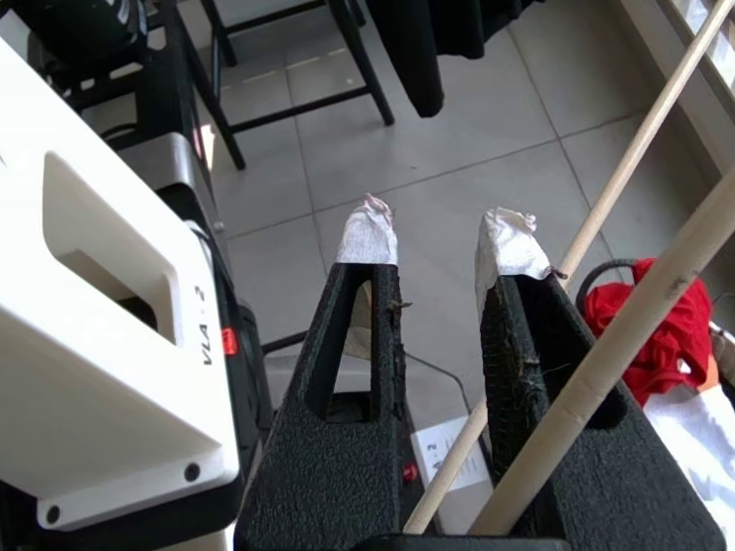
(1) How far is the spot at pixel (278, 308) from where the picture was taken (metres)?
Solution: 1.495m
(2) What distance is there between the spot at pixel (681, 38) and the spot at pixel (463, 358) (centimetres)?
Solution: 76.4cm
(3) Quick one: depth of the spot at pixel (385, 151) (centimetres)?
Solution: 160.7cm
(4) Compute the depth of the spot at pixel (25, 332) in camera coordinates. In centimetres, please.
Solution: 26.1cm
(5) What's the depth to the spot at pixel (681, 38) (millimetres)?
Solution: 1228mm
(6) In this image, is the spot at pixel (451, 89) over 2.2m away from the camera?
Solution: no
